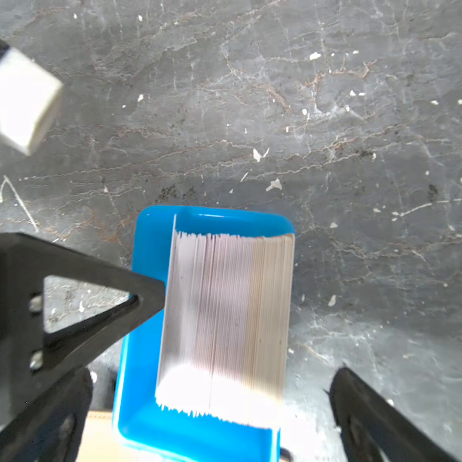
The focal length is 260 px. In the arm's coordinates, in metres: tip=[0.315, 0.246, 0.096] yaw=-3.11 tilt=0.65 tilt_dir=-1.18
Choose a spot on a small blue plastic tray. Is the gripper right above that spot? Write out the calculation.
Small blue plastic tray: at (203, 438)
Going straight down, the gripper lands at: (234, 351)
Offset right in the image ~ -0.023 m
Offset up in the image ~ -0.052 m
Image right, in the arm's axes = (cos(yaw), sin(yaw)) = (cos(-3.11), sin(-3.11)) = (-1.000, -0.032)
Image up, in the arm's axes = (-sin(yaw), cos(yaw)) = (0.032, -1.000)
Move = offset right * image right + offset up * image up = -0.023 * (-1.000, -0.032) + (-0.052) * (0.032, -1.000) = (0.021, 0.053) m
Goal = tip + move = (0.315, 0.246) + (0.021, 0.053) = (0.336, 0.299) m
Length of the move = sqrt(0.021**2 + 0.053**2) = 0.057 m
Lined up (within 0.02 m)? 0.057 >= 0.02, so no
